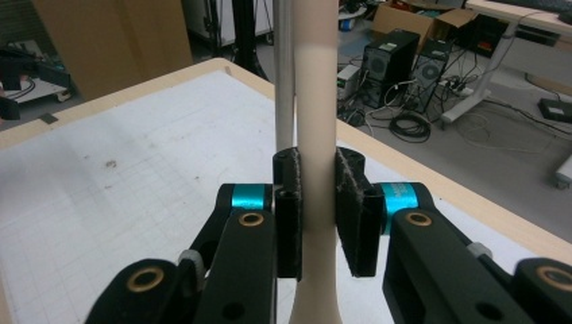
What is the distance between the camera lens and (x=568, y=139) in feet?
5.211

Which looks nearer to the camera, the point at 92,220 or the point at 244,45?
the point at 92,220

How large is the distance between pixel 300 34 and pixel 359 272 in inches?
2.86

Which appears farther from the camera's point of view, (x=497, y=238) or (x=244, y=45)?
(x=244, y=45)

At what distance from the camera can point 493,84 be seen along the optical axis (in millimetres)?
2029

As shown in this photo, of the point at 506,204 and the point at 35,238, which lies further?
the point at 506,204

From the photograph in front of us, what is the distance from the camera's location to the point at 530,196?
1.294 m

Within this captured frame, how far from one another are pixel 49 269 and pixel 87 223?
6.9 cm

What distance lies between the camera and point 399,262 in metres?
0.068

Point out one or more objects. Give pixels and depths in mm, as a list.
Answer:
- pole [283,66]: 246 mm
- handle [316,101]: 95 mm

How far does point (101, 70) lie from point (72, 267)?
1791mm

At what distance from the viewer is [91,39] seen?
65.00 inches

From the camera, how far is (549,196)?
1294mm

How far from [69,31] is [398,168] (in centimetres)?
188.6

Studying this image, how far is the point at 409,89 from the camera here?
1.700m

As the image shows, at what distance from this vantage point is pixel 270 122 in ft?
1.935

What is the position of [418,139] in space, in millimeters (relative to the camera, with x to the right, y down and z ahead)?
(720, -118, 1583)

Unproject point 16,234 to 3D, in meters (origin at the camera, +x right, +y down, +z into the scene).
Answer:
(-0.362, 0.098, 0.393)
